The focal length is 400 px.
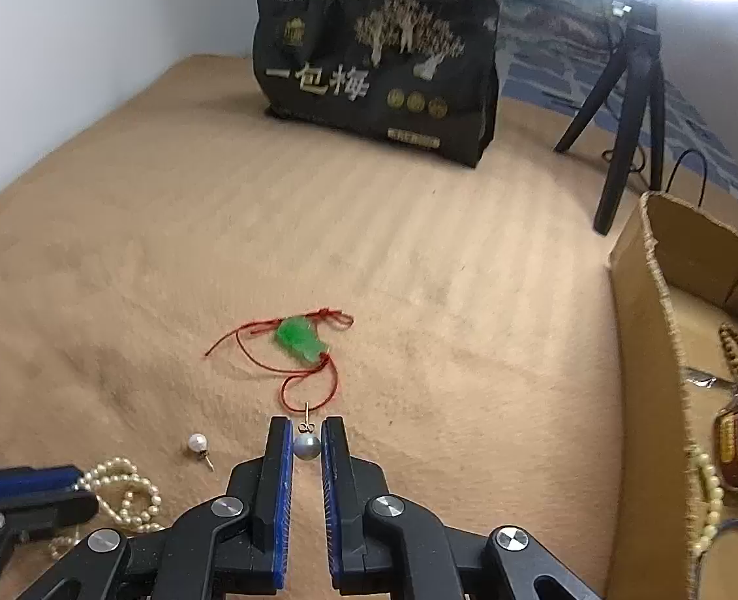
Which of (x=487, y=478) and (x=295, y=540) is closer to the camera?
(x=295, y=540)

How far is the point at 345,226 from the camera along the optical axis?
264mm

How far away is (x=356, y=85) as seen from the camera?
327 mm

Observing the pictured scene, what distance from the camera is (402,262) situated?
24.3cm

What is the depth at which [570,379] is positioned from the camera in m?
0.192

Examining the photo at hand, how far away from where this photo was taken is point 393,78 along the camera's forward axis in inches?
12.14

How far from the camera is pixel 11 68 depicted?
0.270 metres

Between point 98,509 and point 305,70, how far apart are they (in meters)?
0.382

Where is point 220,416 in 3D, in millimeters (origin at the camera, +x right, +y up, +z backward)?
(-68, -54, -172)

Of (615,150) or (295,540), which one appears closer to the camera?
(295,540)

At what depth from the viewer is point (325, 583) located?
0.127m

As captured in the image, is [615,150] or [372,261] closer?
[372,261]

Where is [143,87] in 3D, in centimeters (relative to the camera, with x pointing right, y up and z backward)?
(-32.7, 33.5, -48.0)

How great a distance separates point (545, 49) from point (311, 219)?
91.9 centimetres

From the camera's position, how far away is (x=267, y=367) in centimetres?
18.8

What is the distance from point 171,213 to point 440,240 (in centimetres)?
19.7

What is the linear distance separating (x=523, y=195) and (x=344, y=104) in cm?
17.8

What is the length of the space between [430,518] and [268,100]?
0.423 meters

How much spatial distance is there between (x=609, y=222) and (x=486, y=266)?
14.1 centimetres

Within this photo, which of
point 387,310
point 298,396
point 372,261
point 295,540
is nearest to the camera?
point 295,540

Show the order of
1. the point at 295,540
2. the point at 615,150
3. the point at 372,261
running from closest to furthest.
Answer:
the point at 295,540 < the point at 372,261 < the point at 615,150

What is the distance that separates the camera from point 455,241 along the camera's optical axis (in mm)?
258

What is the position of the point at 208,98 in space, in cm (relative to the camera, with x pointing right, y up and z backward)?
(-19.3, 26.1, -43.4)
